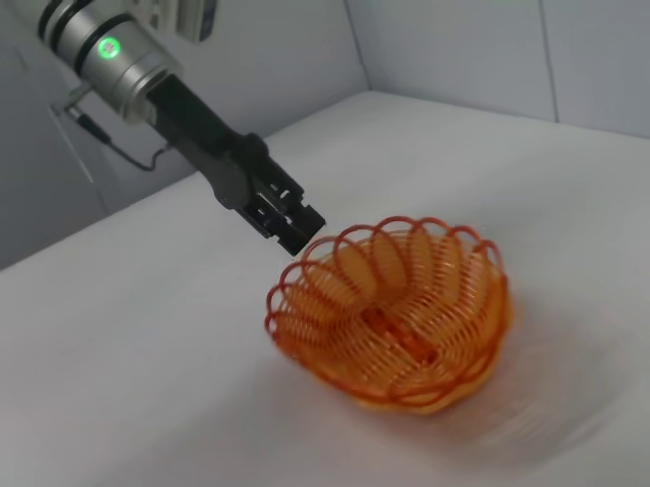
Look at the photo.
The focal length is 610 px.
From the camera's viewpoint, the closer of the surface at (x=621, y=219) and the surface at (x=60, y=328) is the surface at (x=621, y=219).
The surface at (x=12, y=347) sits 595 millimeters from the camera.
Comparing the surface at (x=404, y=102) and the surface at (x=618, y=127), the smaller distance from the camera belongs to the surface at (x=618, y=127).
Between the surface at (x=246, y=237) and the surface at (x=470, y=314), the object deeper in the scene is the surface at (x=246, y=237).
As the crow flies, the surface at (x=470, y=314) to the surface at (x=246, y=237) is 307 millimeters.
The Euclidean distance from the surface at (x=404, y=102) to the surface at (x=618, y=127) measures 333 millimeters.
